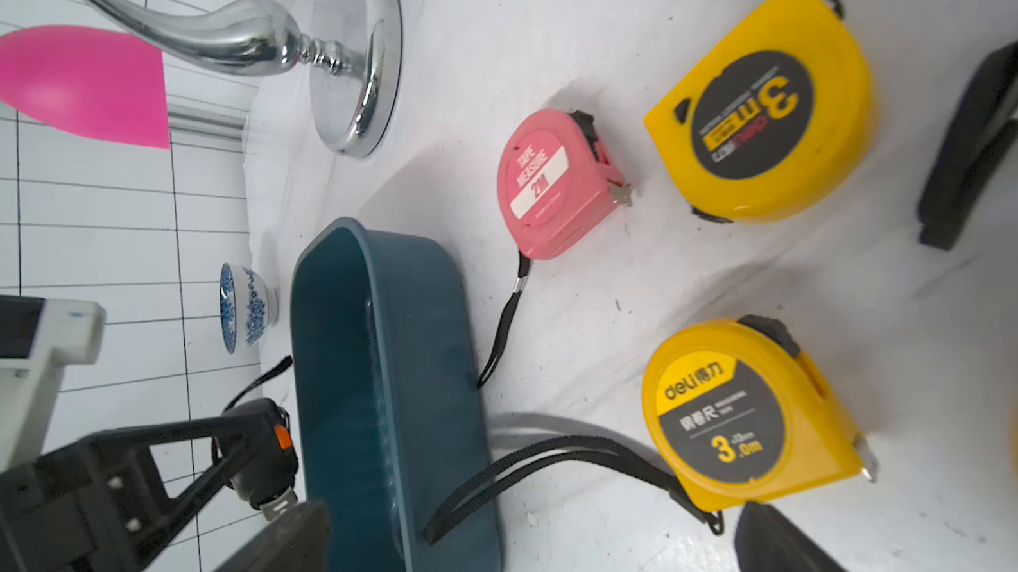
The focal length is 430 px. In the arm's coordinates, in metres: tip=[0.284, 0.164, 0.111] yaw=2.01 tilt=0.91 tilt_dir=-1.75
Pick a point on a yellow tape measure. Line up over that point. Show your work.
Yellow tape measure: at (744, 415)
Spot straight below the gripper: (690, 447)
Error right in the picture ≈ 0.018 m
Error up in the picture ≈ 0.014 m
Picture right, in the arm's axes = (cos(yaw), sin(yaw)) = (cos(2.01), sin(2.01)) = (-0.425, 0.905)
Picture up, in the arm's axes = (-sin(yaw), cos(yaw)) = (-0.905, -0.425)
Move = error right × picture right + error up × picture up = 0.018 × (-0.425, 0.905) + 0.014 × (-0.905, -0.425) = (-0.020, 0.010) m
Target = tip + move = (0.284, 0.164) + (-0.020, 0.010) = (0.264, 0.174) m
Length of the move = √((-0.020)² + 0.010²) = 0.022 m
Lined up already (within 0.02 m)? 0.022 ≥ 0.02, so no
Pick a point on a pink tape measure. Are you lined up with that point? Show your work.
Pink tape measure: at (551, 182)
Spot straight below the gripper: (690, 447)
Error right in the picture ≈ -0.067 m
Error up in the picture ≈ 0.095 m
Picture right, in the arm's axes = (cos(yaw), sin(yaw)) = (cos(2.01), sin(2.01)) = (-0.425, 0.905)
Picture up, in the arm's axes = (-sin(yaw), cos(yaw)) = (-0.905, -0.425)
Move = error right × picture right + error up × picture up = -0.067 × (-0.425, 0.905) + 0.095 × (-0.905, -0.425) = (-0.058, -0.101) m
Target = tip + move = (0.284, 0.164) + (-0.058, -0.101) = (0.226, 0.063) m
Length of the move = √((-0.058)² + (-0.101)²) = 0.116 m
Lined up (within 0.02 m)? 0.116 ≥ 0.02, so no
